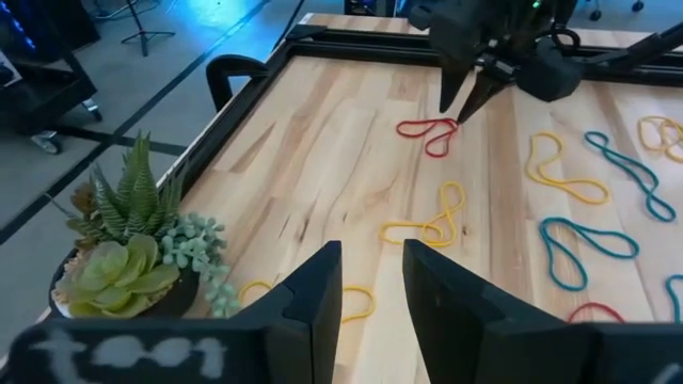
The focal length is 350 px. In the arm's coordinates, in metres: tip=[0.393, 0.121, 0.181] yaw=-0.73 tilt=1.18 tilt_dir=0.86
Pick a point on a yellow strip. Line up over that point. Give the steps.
Yellow strip: pixel (537, 174)
Spot straight below the gripper: below the picture
Gap right in the picture ~ 0.197 m
Gap up in the picture ~ 0.230 m
Picture right, in the arm's axes = (cos(yaw), sin(yaw)) = (cos(-0.73), sin(-0.73)) = (0.745, -0.667)
Picture up, in the arm's axes = (-sin(yaw), cos(yaw)) = (0.667, 0.745)
Move = gap right * picture right + gap up * picture up = 0.197 * (0.745, -0.667) + 0.230 * (0.667, 0.745) = (0.300, 0.040) m
New position = tip + move = (0.393, 0.121) + (0.300, 0.040) = (0.693, 0.161) m
Distance to move = sqrt(0.300**2 + 0.040**2) = 0.303 m
Lined up to begin with (within 0.02 m)? 0.303 >= 0.02, so no
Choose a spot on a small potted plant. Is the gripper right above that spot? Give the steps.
Small potted plant: pixel (145, 254)
Spot straight below the gripper: below the picture
Gap right in the picture ~ -0.155 m
Gap up in the picture ~ 0.084 m
Picture right, in the arm's axes = (cos(yaw), sin(yaw)) = (cos(-0.73), sin(-0.73)) = (0.745, -0.667)
Picture up, in the arm's axes = (-sin(yaw), cos(yaw)) = (0.667, 0.745)
Move = gap right * picture right + gap up * picture up = -0.155 * (0.745, -0.667) + 0.084 * (0.667, 0.745) = (-0.059, 0.166) m
New position = tip + move = (0.393, 0.121) + (-0.059, 0.166) = (0.334, 0.287) m
Distance to move = sqrt((-0.059)**2 + 0.166**2) = 0.176 m
Lined up (within 0.02 m)? 0.176 >= 0.02, so no
